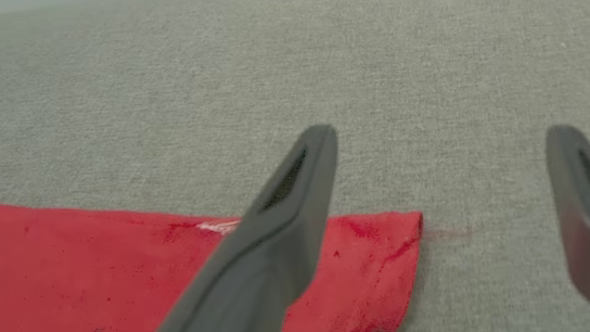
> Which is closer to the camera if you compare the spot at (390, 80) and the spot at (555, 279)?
spot at (555, 279)
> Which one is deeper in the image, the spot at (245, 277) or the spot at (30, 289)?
spot at (30, 289)
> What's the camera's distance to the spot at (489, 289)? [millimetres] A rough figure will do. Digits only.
185
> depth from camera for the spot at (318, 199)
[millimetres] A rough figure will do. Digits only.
95
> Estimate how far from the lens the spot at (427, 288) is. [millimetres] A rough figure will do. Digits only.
193
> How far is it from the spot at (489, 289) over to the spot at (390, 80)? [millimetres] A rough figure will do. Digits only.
128
